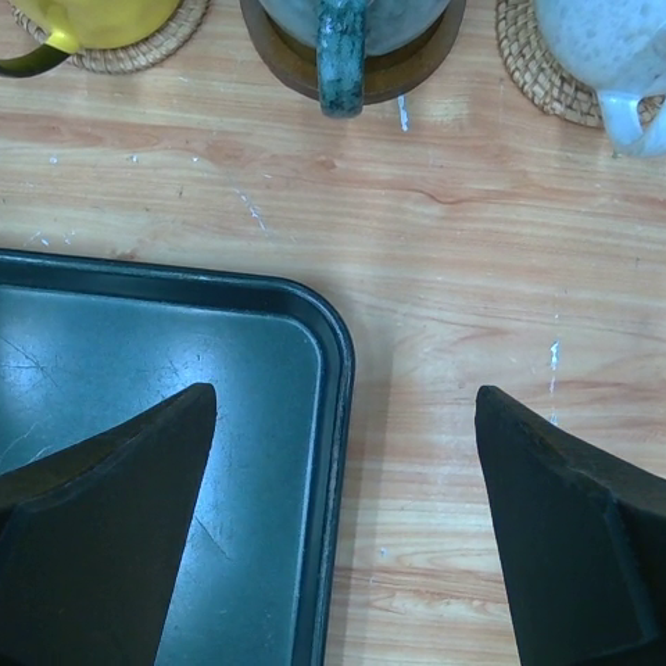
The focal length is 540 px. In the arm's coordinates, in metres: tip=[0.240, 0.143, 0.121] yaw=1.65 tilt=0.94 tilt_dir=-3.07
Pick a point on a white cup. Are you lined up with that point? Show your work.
White cup: pixel (634, 49)
Spot straight below the gripper: (348, 389)
Offset right in the image ≈ 0.110 m
Offset up in the image ≈ 0.130 m
Image right, in the arm's axes = (cos(yaw), sin(yaw)) = (cos(1.65), sin(1.65)) = (-0.079, 0.997)
Image up, in the arm's axes = (-sin(yaw), cos(yaw)) = (-0.997, -0.079)
Move = offset right × image right + offset up × image up = 0.110 × (-0.079, 0.997) + 0.130 × (-0.997, -0.079) = (-0.138, 0.099) m
Target = tip + move = (0.240, 0.143) + (-0.138, 0.099) = (0.102, 0.242) m
Length of the move = √((-0.138)² + 0.099²) = 0.170 m
Lined up (within 0.02 m)? 0.170 ≥ 0.02, so no
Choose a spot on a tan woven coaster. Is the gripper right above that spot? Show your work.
Tan woven coaster: pixel (557, 93)
Spot straight below the gripper: (348, 389)
Offset right in the image ≈ 0.100 m
Offset up in the image ≈ 0.142 m
Image right, in the arm's axes = (cos(yaw), sin(yaw)) = (cos(1.65), sin(1.65)) = (-0.079, 0.997)
Image up, in the arm's axes = (-sin(yaw), cos(yaw)) = (-0.997, -0.079)
Move = offset right × image right + offset up × image up = 0.100 × (-0.079, 0.997) + 0.142 × (-0.997, -0.079) = (-0.149, 0.088) m
Target = tip + move = (0.240, 0.143) + (-0.149, 0.088) = (0.091, 0.231) m
Length of the move = √((-0.149)² + 0.088²) = 0.173 m
Lined up (within 0.02 m)? 0.173 ≥ 0.02, so no
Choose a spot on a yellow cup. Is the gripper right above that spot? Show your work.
Yellow cup: pixel (75, 24)
Spot straight below the gripper: (348, 389)
Offset right in the image ≈ -0.116 m
Offset up in the image ≈ 0.155 m
Image right, in the arm's axes = (cos(yaw), sin(yaw)) = (cos(1.65), sin(1.65)) = (-0.079, 0.997)
Image up, in the arm's axes = (-sin(yaw), cos(yaw)) = (-0.997, -0.079)
Move = offset right × image right + offset up × image up = -0.116 × (-0.079, 0.997) + 0.155 × (-0.997, -0.079) = (-0.145, -0.128) m
Target = tip + move = (0.240, 0.143) + (-0.145, -0.128) = (0.095, 0.015) m
Length of the move = √((-0.145)² + (-0.128)²) = 0.193 m
Lined up (within 0.02 m)? 0.193 ≥ 0.02, so no
